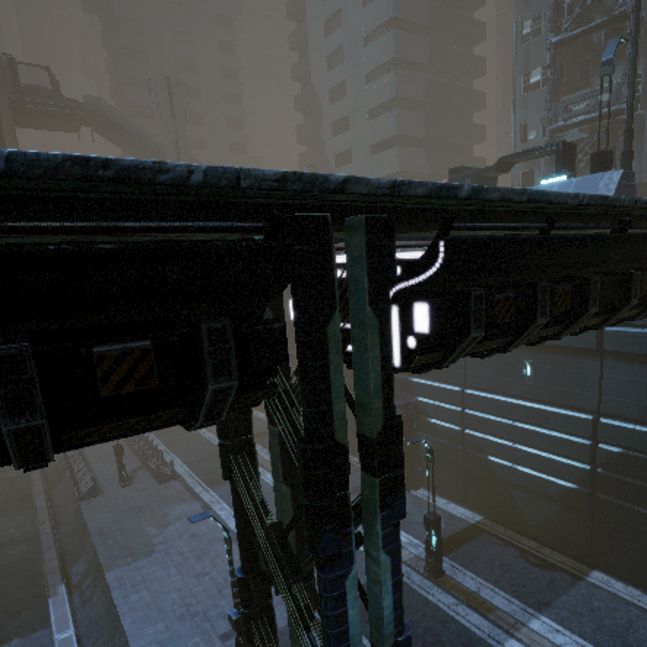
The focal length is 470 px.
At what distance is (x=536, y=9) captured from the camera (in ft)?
102

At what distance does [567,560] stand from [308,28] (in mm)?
53545

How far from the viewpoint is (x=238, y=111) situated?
221ft

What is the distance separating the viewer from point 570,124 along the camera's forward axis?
88.9ft

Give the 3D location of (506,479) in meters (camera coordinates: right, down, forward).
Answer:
(7.84, 6.74, 18.88)

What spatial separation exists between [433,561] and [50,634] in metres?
14.6

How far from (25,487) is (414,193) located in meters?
36.0

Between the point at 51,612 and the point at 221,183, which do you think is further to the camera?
the point at 51,612

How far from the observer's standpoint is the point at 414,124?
43.5 meters

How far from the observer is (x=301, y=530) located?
7891mm

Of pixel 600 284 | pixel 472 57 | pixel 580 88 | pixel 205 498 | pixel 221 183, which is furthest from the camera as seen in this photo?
pixel 472 57

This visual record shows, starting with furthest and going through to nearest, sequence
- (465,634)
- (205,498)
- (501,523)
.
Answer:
(205,498) → (501,523) → (465,634)

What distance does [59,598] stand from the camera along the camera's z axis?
58.7 feet

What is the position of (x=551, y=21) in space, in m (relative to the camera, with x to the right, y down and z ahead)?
(12.81, -16.59, 27.43)

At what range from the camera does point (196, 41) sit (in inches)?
2528

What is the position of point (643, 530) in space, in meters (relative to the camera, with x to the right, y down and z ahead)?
(10.74, 6.97, 14.30)

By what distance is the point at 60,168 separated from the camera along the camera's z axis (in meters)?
2.40

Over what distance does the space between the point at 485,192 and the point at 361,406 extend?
2670 mm

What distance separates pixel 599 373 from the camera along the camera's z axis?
1545 centimetres

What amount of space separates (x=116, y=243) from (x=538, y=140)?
1344 inches

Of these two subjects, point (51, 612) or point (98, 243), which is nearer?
point (98, 243)

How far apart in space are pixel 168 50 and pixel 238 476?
6782 cm
